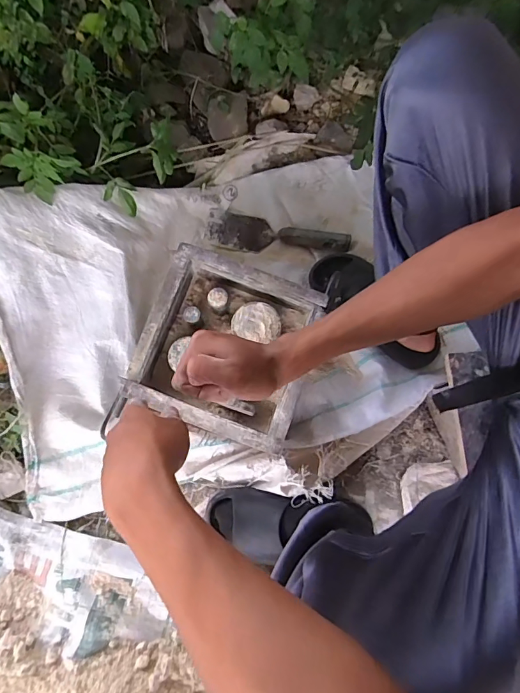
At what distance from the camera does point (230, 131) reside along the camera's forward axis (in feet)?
2.66

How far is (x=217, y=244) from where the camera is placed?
0.80m

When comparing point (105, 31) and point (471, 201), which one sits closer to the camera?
point (471, 201)

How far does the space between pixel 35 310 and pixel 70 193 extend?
19.0 cm

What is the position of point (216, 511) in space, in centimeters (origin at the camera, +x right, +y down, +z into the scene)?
(-6.8, 26.2, 67.3)

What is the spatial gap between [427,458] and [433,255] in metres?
0.47

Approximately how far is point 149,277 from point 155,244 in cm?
6.0

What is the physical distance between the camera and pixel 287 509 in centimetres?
64.1

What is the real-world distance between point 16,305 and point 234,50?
0.51 metres

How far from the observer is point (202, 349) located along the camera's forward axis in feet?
1.16

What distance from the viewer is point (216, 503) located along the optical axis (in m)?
0.68

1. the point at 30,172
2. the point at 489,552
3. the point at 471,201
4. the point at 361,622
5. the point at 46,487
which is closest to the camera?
the point at 361,622

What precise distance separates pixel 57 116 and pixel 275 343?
556 mm

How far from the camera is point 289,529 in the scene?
62.4 cm

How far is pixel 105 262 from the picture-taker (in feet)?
2.26

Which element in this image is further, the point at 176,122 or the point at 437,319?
the point at 176,122

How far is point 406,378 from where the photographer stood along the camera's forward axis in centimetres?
71.4

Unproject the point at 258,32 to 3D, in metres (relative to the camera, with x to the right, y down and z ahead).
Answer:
(-0.002, -0.449, 0.606)

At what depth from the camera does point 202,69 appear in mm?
805

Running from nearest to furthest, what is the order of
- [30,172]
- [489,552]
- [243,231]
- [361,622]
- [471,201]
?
1. [361,622]
2. [489,552]
3. [471,201]
4. [30,172]
5. [243,231]

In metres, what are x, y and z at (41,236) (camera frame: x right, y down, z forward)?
(-0.331, -0.167, 0.643)

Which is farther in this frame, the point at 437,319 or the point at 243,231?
the point at 243,231

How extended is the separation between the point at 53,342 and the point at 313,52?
2.428 ft
